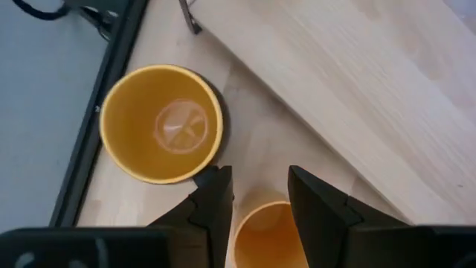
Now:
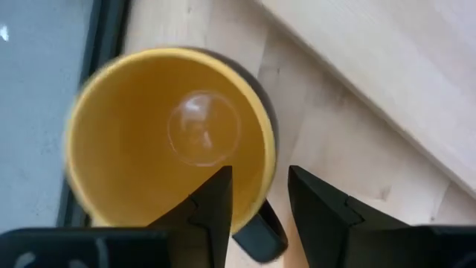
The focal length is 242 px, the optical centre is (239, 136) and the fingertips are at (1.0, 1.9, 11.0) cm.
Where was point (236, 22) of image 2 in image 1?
[209, 55]
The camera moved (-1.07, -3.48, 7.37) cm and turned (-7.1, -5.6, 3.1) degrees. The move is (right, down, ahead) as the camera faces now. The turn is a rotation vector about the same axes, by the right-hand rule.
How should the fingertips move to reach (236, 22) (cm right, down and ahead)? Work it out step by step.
Same point in image 1: (209, 55)
Lens distortion: small
Corrected for the turn = (209, 55) rotated by (7.1, 5.6, -3.1) degrees = (227, 22)
Shift in x = 227 - 236 = -9 px, too small to triangulate
Depth by eye ≈ 18.7 cm
Right of the camera = (x - centre x) * depth / focal length = (236 - 239) * 18.7 / 242 = -0.2 cm
Down from the camera = (y - centre y) * depth / focal length = (22 - 136) * 18.7 / 242 = -8.8 cm
Offset = (right, down, depth) - fingertips = (-0.2, -8.8, 18.7) - (1.0, 1.9, 11.0) = (-1.2, -10.7, 7.7) cm
Is that point where the fingertips would close? no
